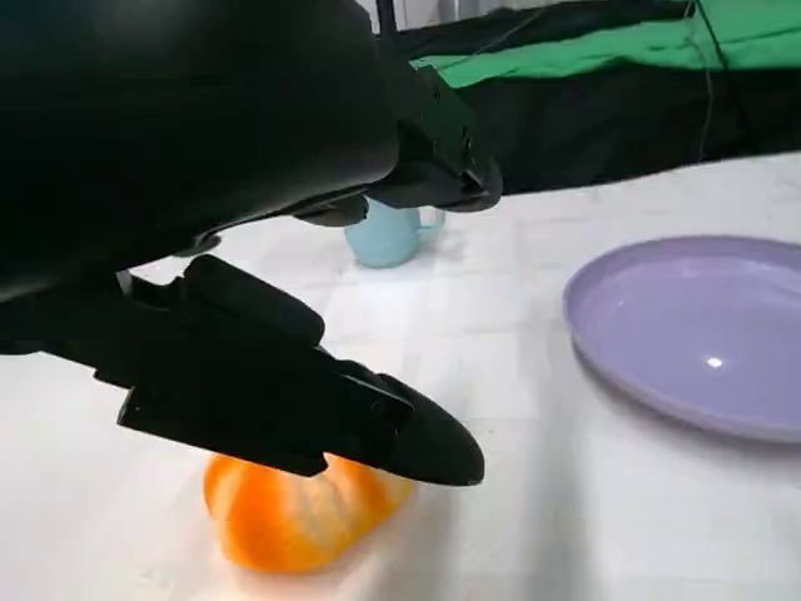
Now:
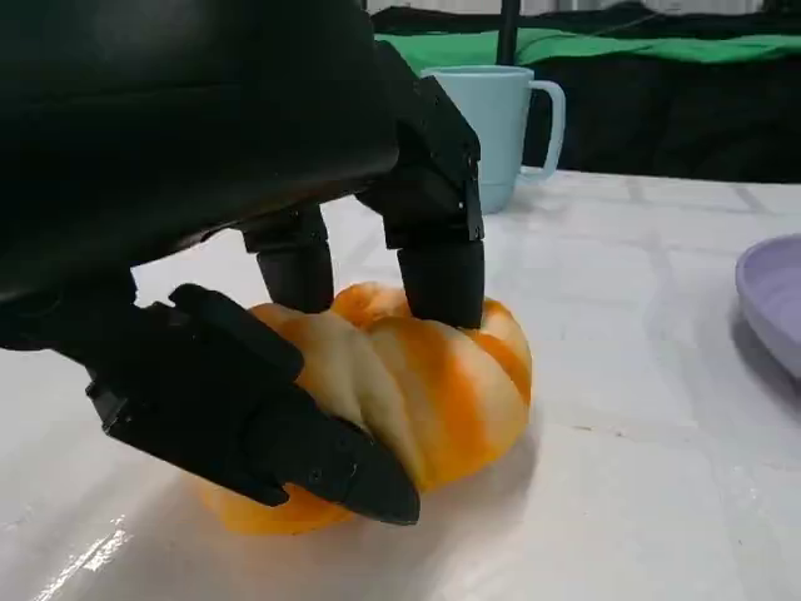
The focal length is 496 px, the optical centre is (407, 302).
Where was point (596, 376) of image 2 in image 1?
[478, 395]
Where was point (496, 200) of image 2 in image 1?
[402, 255]
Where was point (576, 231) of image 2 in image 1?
[468, 266]
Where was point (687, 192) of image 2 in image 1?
[555, 205]
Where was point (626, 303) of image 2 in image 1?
[501, 329]
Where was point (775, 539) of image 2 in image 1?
[571, 480]
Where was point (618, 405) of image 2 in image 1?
[491, 414]
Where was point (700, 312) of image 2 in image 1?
[551, 325]
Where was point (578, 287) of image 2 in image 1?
[469, 322]
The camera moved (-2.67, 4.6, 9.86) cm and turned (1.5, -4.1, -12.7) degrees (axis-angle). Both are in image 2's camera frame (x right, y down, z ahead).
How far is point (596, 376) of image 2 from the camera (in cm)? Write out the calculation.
In image 1: (478, 395)
Lens distortion: small
Corrected for the turn = (478, 395) rotated by (-1.5, 4.1, 12.7) degrees = (491, 427)
Disparity in x = 491 - 596 = -105 px
Pixels from centre = 491 - 407 = 84 px
Depth = (focal length * move right - pixels from centre * move ahead) / disparity = (496 * (-2.67) - 84 * 9.86) / (-105) = (-1324.32 - 828.24) / (-105) = -2152.56 / (-105) = 20.5 cm
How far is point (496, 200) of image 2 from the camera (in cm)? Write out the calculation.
In image 1: (402, 255)
Lens distortion: small
Corrected for the turn = (402, 255) rotated by (-1.5, 4.1, 12.7) degrees = (446, 272)
Disparity in y = 272 - 200 = 72 px
Pixels from centre = 272 - 302 = -30 px
Depth = (focal length * move down - pixels from centre * move ahead) / disparity = (496 * 4.6 - (-30) * 9.86) / 72 = (2281.6 - (-295.8)) / 72 = 2577.4 / 72 = 35.8 cm
